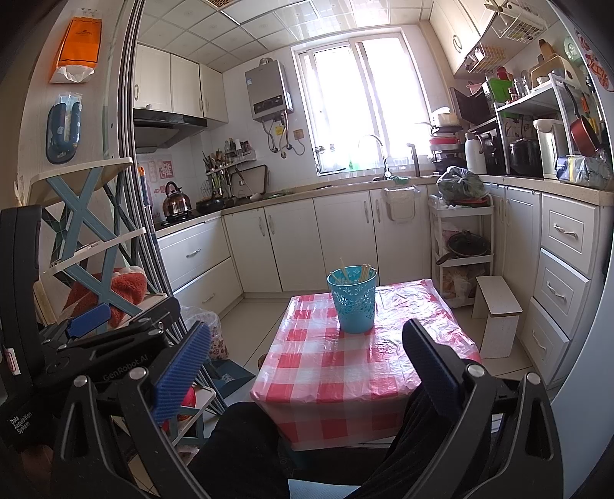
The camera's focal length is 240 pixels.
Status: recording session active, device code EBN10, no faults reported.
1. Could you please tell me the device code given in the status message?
The device code is EBN10.
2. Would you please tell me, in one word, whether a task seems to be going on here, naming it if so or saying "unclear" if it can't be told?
Unclear
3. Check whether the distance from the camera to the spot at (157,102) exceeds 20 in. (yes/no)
Yes.
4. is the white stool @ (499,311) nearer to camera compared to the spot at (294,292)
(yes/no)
Yes.
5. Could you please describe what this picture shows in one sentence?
A gripper with two black fingers faces a kitchen with white cabinets, a bright window, and a low table under a red and white checked cloth with a blue basket on it.
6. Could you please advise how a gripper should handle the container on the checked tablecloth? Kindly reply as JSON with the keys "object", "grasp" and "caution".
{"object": "blue basket", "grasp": "pinch one side of the rim, with one finger inside and one outside", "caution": "keep it upright so the sticks inside do not fall out"}
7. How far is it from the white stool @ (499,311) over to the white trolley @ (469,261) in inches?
Roughly 16.9 in.
